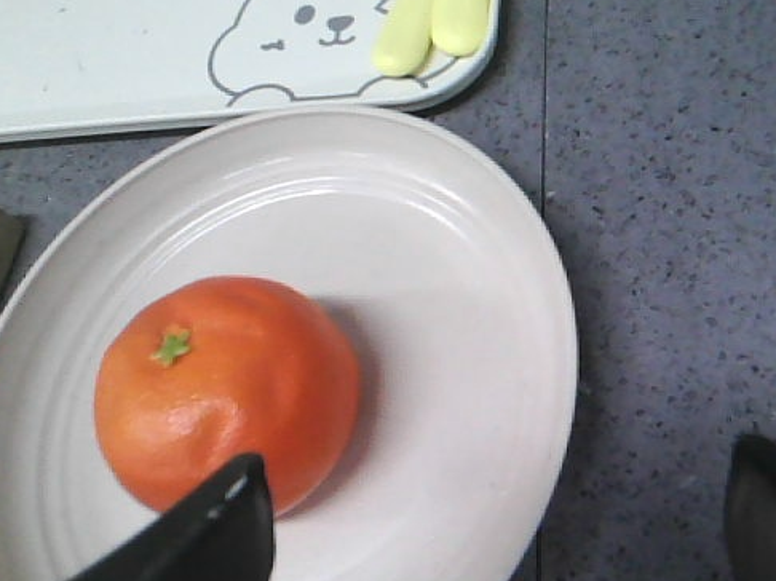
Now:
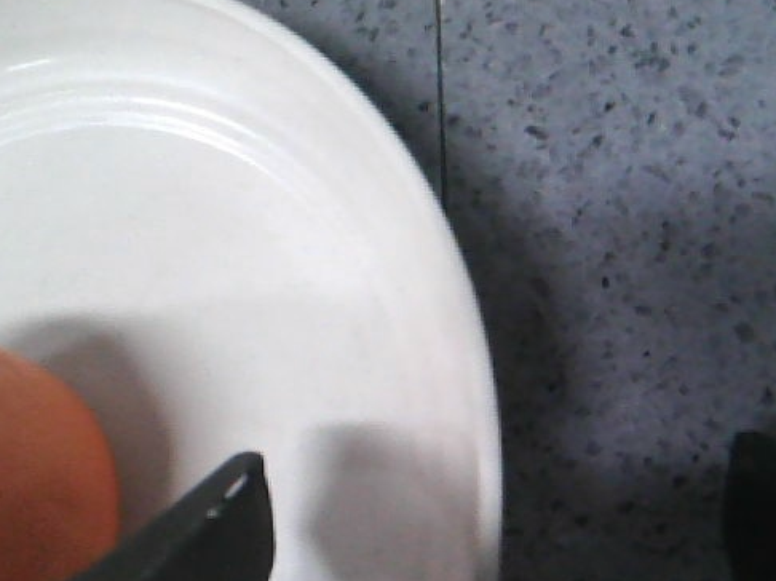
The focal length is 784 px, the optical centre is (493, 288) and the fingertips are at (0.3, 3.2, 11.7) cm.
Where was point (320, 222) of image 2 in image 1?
[473, 250]
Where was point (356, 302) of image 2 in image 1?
[492, 295]
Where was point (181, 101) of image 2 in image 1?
[395, 181]
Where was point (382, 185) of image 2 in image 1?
[518, 226]
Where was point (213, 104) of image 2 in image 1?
[415, 183]
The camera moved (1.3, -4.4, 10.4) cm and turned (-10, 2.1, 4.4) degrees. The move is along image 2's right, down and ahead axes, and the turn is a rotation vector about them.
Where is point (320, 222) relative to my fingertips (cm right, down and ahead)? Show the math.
In image 1: (473, 250)
Lens distortion: small
Without the rotation = (473, 250) rotated by (10, -2.1, -4.4) degrees = (435, 113)
Parallax in x = 435 - 320 = 115 px
Pixels from centre = 435 - 493 = -58 px
Depth = (focal length * move right - pixels from centre * move ahead) / parallax = (784 * 1.3 - (-58) * 10.4) / 115 = (1019.2 - (-603.2)) / 115 = 1622.4 / 115 = 14.1 cm
Right of the camera = (x - centre x) * depth / focal length = (320 - 493) * 14.1 / 784 = -3.1 cm
Down from the camera = (y - centre y) * depth / focal length = (222 - 288) * 14.1 / 784 = -1.2 cm
Offset = (right, down, depth) - fingertips = (-3.1, -1.2, 14.1) - (0.3, 3.2, 11.7) = (-3.4, -4.4, 2.4) cm
Is that point where the fingertips would close? no
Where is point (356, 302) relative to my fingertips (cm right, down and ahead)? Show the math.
In image 1: (492, 295)
Lens distortion: small
Without the rotation = (492, 295) rotated by (10, -2.1, -4.4) degrees = (458, 158)
Parallax in y = 158 - 302 = -144 px
Pixels from centre = 158 - 288 = -130 px
Depth = (focal length * move down - pixels from centre * move ahead) / parallax = (784 * (-4.4) - (-130) * 10.4) / (-144) = (-3449.6 - (-1352)) / (-144) = -2097.6 / (-144) = 14.6 cm
Right of the camera = (x - centre x) * depth / focal length = (356 - 493) * 14.6 / 784 = -2.6 cm
Down from the camera = (y - centre y) * depth / focal length = (302 - 288) * 14.6 / 784 = 0.3 cm
Offset = (right, down, depth) - fingertips = (-2.6, 0.3, 14.6) - (0.3, 3.2, 11.7) = (-2.9, -2.9, 2.9) cm
Is that point where the fingertips would close? no
